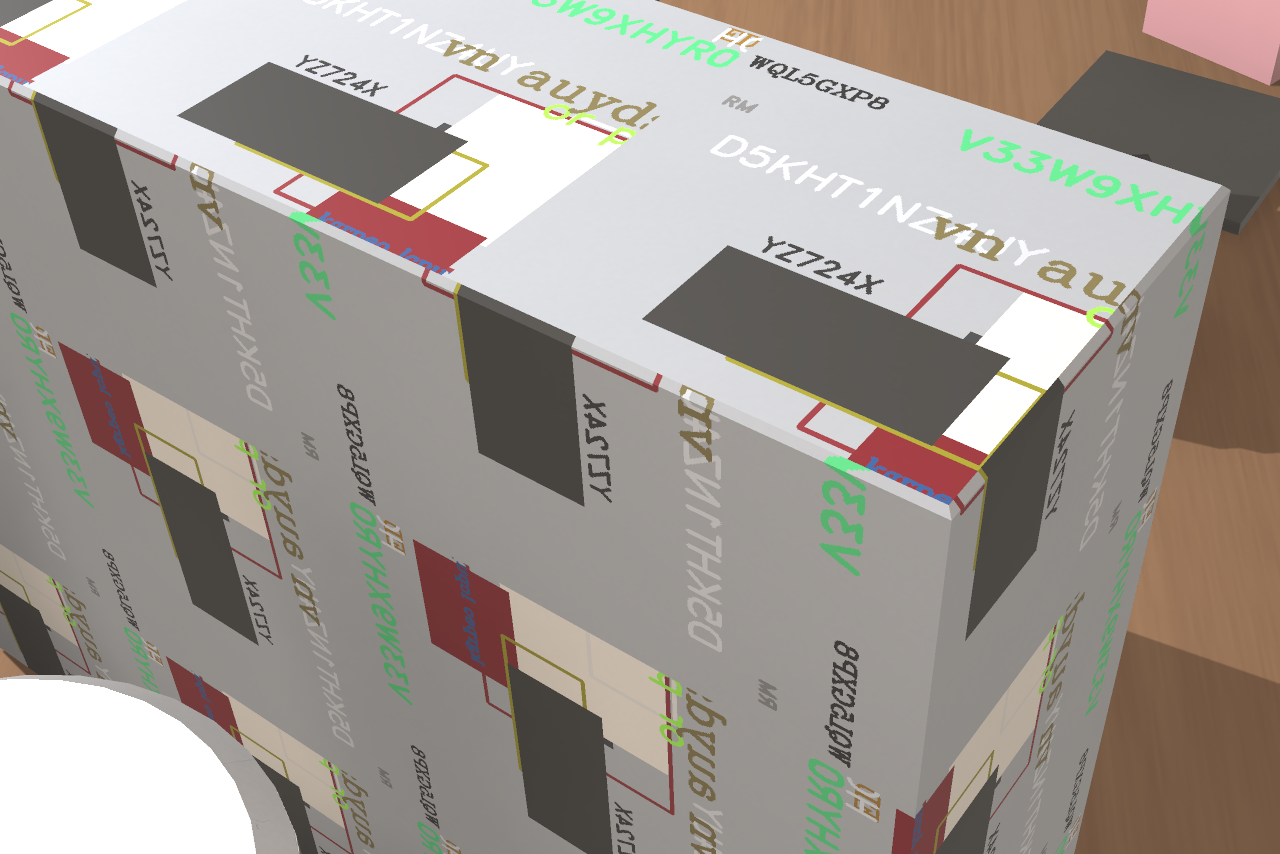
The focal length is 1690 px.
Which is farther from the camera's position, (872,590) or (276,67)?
(276,67)

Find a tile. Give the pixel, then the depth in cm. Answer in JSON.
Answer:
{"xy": [1178, 126], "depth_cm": 47.1}

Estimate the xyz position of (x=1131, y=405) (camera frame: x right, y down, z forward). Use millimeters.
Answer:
(54, -2, 184)

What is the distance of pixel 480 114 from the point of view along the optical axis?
19.9 centimetres

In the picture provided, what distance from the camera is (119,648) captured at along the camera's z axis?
30.1 cm

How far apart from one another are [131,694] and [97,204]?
6.2cm

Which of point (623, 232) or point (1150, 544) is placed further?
point (1150, 544)

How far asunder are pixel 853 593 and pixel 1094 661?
0.239 feet

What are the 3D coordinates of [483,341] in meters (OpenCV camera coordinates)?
(-0.016, -0.009, 0.176)

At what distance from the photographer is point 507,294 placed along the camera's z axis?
17.3 cm

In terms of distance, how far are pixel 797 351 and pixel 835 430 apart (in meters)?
0.012

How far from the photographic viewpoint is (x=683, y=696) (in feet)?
0.629

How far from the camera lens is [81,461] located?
0.263 meters

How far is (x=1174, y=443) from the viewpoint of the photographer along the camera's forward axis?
38.0cm

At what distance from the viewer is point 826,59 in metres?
0.205

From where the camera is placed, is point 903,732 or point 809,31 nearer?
point 903,732

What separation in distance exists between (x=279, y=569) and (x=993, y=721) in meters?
0.105

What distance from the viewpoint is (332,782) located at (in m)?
0.274
